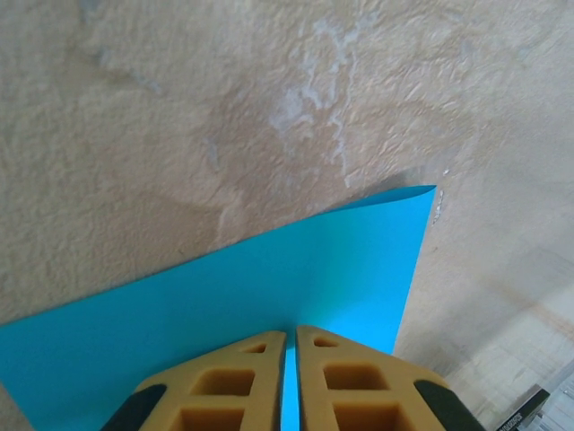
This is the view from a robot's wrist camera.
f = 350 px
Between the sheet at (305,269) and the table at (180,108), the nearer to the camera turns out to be the table.
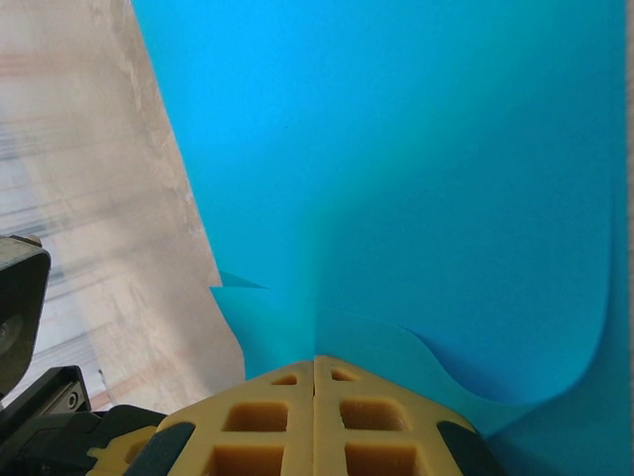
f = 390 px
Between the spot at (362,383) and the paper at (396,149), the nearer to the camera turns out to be the paper at (396,149).
